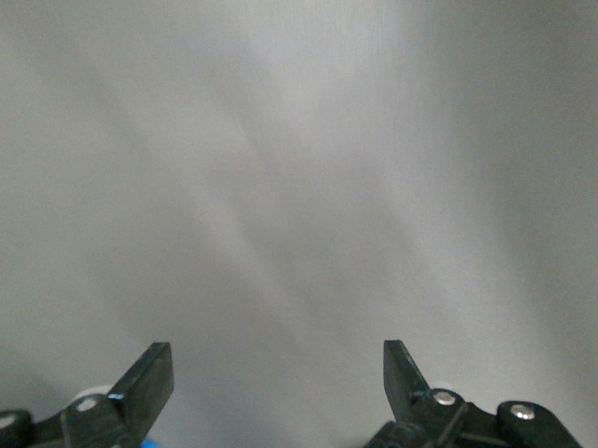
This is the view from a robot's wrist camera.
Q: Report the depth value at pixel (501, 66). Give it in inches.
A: 9.6 in.
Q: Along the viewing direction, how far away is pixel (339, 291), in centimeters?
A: I'd say 31.1 cm.
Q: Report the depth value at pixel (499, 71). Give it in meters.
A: The depth is 0.245 m.
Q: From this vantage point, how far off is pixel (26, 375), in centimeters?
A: It's about 37.4 cm away.
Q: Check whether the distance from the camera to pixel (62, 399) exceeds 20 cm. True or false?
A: True.
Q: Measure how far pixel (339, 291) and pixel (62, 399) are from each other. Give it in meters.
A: Approximately 0.322 m.
